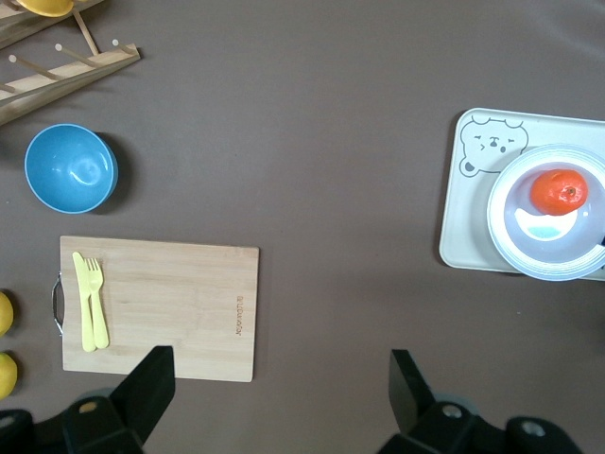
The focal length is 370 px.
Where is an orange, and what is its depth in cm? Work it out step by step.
Position in the image: (558, 190)
Opposite edges: (559, 168), (559, 215)
Size in the image = 215 - 168 = 47 px
Real size: about 7.3 cm
Depth = focal length * real size / size in the image = 370 * 7.3 / 47 = 57.5 cm
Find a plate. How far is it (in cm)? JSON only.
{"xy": [548, 255], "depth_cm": 62.3}
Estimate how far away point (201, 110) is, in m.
0.59
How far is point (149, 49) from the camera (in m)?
0.58
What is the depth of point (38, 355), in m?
0.64
